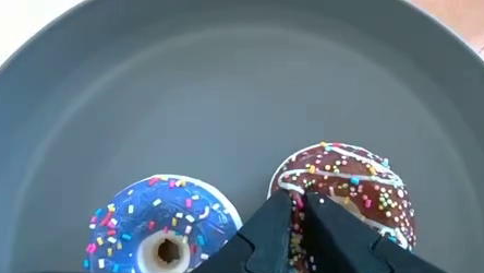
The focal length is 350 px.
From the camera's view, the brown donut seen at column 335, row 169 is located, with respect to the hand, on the right.
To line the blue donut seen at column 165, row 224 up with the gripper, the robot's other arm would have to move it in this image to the right.
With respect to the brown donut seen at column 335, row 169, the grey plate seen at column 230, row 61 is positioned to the left in the frame.
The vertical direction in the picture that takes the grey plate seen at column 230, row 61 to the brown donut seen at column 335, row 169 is down.
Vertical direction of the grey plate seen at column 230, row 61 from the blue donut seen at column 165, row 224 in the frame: up
